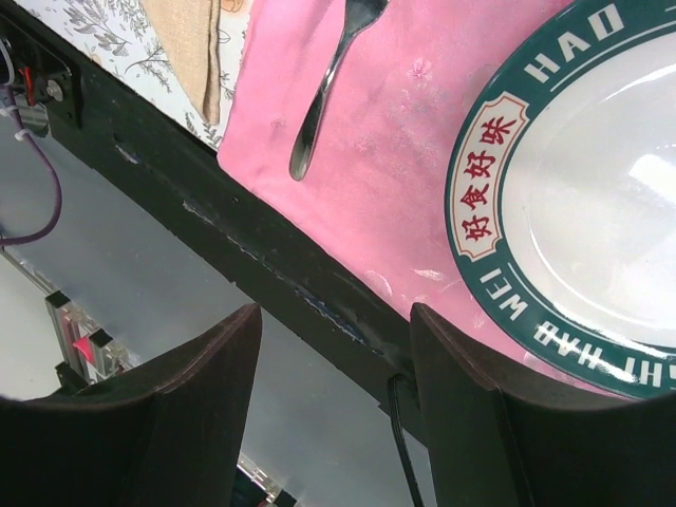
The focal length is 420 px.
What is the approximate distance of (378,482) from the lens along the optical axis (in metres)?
0.468

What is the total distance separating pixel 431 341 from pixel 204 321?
1.372ft

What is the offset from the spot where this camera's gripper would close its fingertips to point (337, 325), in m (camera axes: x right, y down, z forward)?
(0.001, 0.039, 0.206)

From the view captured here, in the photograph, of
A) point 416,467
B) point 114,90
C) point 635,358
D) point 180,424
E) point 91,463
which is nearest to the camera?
point 91,463

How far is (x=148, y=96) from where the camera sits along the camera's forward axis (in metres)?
0.331

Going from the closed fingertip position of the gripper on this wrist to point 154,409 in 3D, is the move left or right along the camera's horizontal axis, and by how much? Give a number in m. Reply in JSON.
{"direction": "left", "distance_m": 0.028}

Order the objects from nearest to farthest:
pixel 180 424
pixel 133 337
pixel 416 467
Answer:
pixel 180 424 → pixel 416 467 → pixel 133 337

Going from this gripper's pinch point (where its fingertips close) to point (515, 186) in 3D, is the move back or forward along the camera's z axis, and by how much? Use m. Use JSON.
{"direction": "forward", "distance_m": 0.057}

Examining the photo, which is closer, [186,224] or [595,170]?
[595,170]

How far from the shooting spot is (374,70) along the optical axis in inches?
8.61

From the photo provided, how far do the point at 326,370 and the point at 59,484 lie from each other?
1.196 feet

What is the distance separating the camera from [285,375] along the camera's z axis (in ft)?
1.488

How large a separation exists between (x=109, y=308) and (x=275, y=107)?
525mm

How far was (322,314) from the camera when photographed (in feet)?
1.173

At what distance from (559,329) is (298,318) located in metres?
0.222

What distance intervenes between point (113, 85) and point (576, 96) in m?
0.351

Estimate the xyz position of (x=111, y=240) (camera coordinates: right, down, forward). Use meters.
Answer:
(-0.280, -0.022, 0.509)

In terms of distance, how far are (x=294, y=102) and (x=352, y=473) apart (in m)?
0.428

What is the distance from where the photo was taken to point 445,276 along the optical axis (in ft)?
0.865

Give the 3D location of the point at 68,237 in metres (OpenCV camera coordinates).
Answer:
(-0.381, -0.030, 0.579)

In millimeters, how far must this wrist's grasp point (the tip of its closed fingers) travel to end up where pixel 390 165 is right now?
124

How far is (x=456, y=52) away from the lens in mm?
192

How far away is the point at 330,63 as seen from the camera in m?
0.228

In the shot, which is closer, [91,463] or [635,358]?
[91,463]

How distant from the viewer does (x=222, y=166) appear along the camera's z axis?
1.002 ft

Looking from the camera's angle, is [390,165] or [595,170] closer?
[595,170]

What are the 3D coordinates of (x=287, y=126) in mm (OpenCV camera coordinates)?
(-32, -84, 264)
